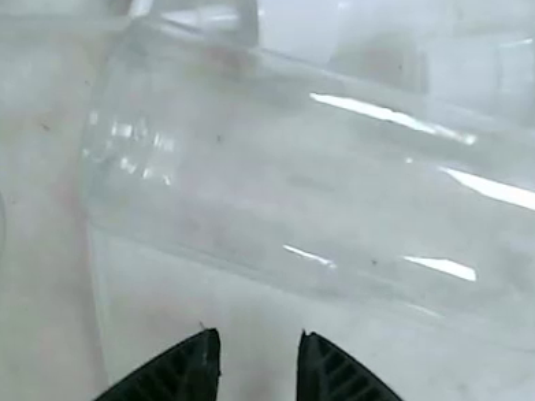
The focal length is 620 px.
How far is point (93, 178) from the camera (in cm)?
17.7
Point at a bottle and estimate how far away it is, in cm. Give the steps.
Position in the image: (297, 177)
Endpoints: (362, 303), (422, 98)
Size in the image = √((422 − 362)² + (303 − 98)²) = 214 px
True size ≈ 6.1 cm
Depth = focal length × true size ÷ size in the image = 620 × 6.1 ÷ 214 = 17.7 cm
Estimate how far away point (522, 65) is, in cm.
17.4
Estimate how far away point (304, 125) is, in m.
0.178
